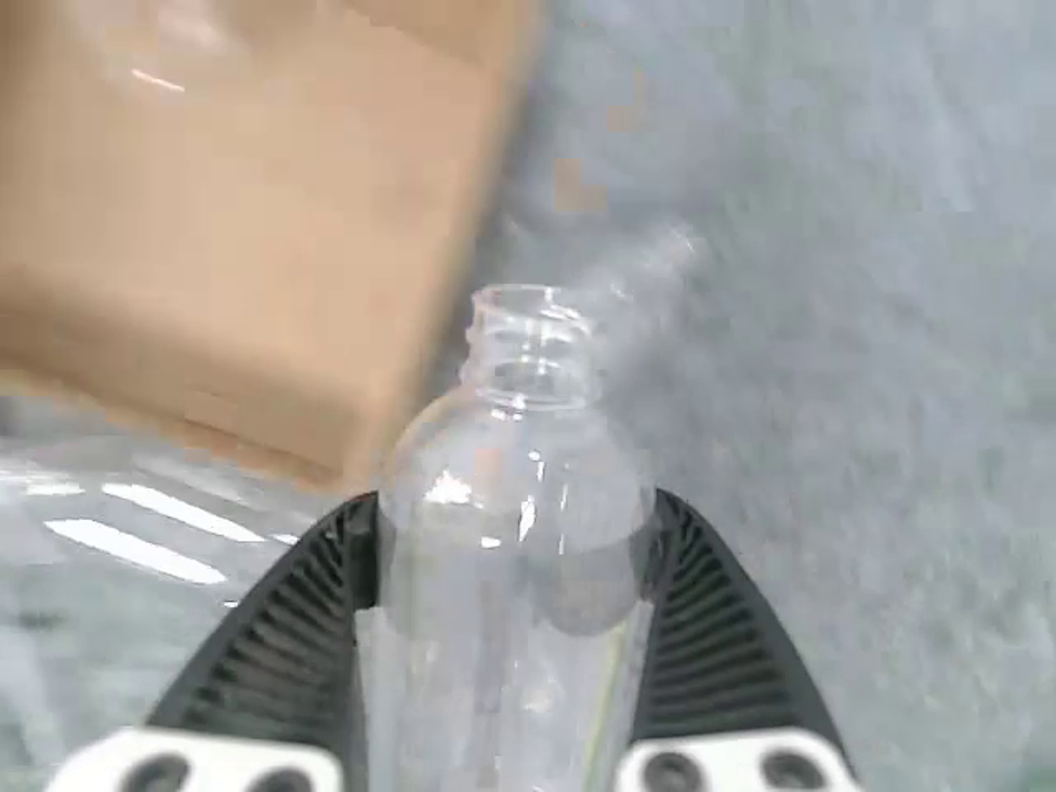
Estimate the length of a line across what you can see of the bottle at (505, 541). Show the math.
Real span ≈ 4.3 cm
Edge pixels: (380, 534), (649, 549)
Apparent span = √((649 - 380)² + (549 - 534)²) = 269 px
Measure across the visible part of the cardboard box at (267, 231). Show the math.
Real span ≈ 13.5 cm
Edge pixels: (267, 70), (267, 467)
Apparent span = 467 - 70 = 397 px
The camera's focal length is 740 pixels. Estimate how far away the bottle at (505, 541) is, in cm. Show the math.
Distance from the camera = focal length · real span / apparent span = 740 · 4.3 / 269 = 11.8 cm
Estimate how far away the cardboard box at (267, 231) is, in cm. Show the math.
Distance from the camera = focal length · real span / apparent span = 740 · 13.5 / 397 = 25.2 cm
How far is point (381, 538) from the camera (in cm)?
12.1
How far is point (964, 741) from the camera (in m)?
0.284
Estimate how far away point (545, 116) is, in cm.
26.5
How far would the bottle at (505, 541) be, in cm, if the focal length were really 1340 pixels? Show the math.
Distance from the camera = focal length · real span / apparent span = 1340 · 4.3 / 269 = 21.4 cm
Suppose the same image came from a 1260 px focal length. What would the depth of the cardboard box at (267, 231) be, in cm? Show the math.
Distance from the camera = focal length · real span / apparent span = 1260 · 13.5 / 397 = 42.8 cm
